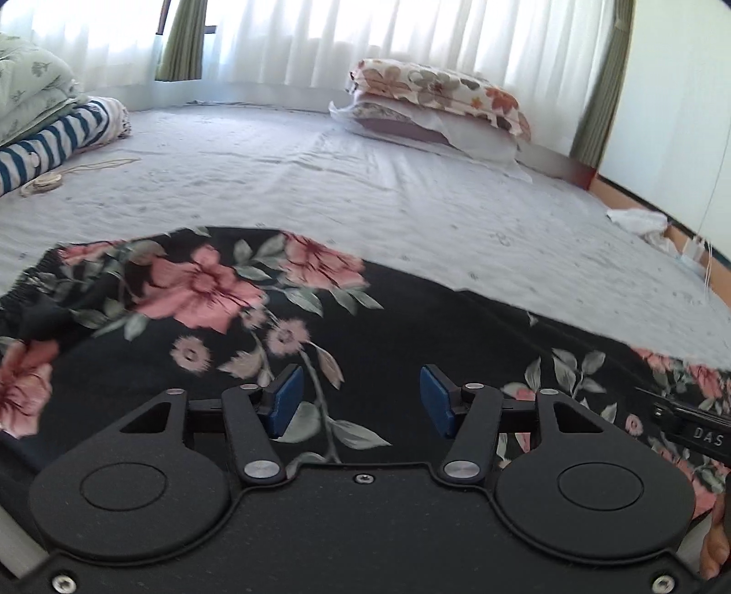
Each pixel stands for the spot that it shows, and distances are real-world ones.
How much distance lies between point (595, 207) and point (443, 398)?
1.41 m

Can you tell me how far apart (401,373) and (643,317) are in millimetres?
464

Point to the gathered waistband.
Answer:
[32,288]

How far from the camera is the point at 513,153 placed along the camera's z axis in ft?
3.83

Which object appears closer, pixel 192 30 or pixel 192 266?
pixel 192 266

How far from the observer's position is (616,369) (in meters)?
0.27

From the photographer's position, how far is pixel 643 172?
1092 mm

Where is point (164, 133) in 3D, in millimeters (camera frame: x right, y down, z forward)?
(-572, -440, 777)

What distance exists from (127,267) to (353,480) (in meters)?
0.24

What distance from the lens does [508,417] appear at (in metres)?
0.09

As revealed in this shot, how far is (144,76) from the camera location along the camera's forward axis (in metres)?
1.12

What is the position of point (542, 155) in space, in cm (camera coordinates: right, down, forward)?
(97.7, -73.0, 158.9)

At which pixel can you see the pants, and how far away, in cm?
(411,347), 24.4 cm

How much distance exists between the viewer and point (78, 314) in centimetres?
17.1

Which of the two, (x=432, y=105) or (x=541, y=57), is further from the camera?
(x=541, y=57)

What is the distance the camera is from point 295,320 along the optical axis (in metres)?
0.23

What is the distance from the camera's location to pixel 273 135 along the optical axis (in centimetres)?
89.7

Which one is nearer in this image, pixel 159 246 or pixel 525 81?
pixel 159 246

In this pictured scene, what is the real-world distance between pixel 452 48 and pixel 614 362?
5.235ft
